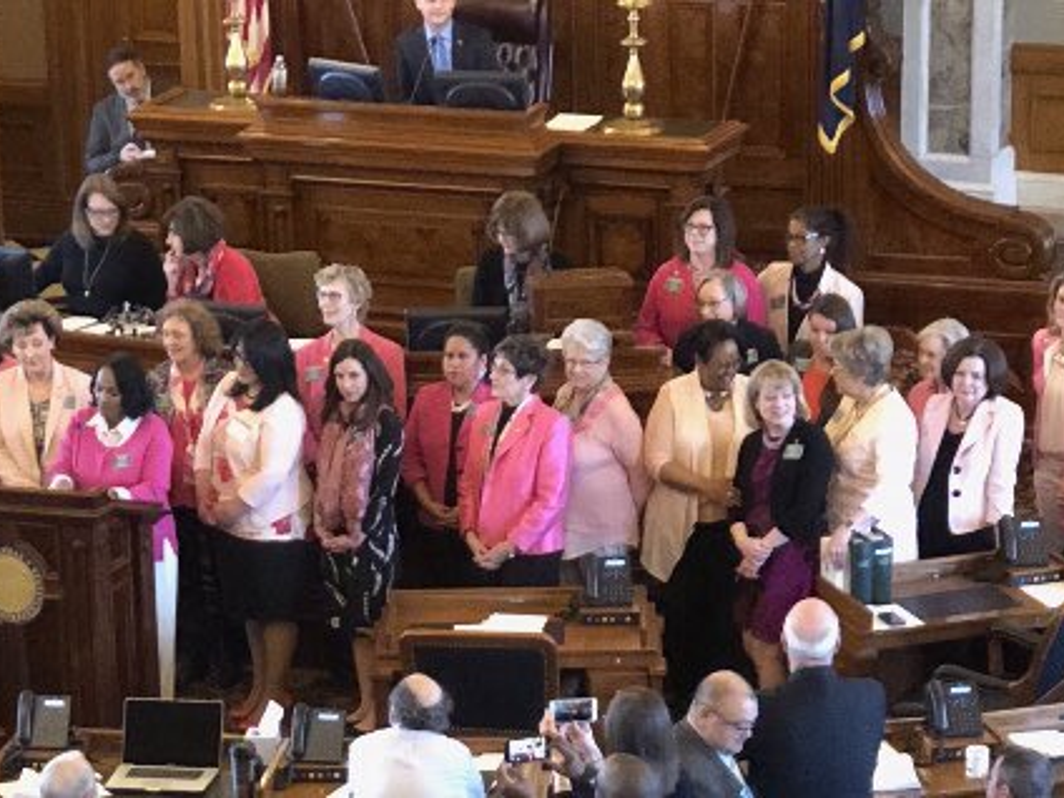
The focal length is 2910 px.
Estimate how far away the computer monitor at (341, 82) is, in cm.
1277.3
